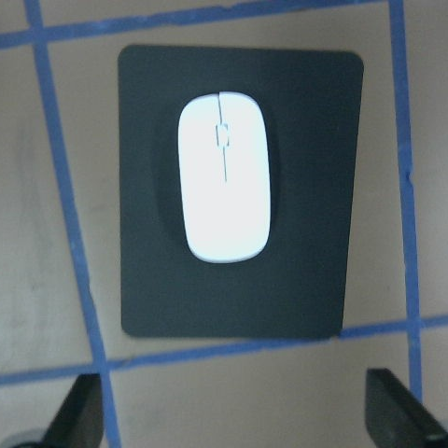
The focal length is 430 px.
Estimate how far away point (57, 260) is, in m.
0.330
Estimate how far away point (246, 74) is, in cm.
30.8
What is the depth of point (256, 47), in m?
0.307
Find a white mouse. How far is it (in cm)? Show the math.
Position in the image: (222, 140)
Endpoints: (219, 94), (230, 261)
Apparent size = √((230 - 219)² + (261 - 94)²) = 167 px
Actual size ≈ 11.7 cm
Depth = focal length × actual size / apparent size = 430 × 11.7 / 167 = 30.1 cm
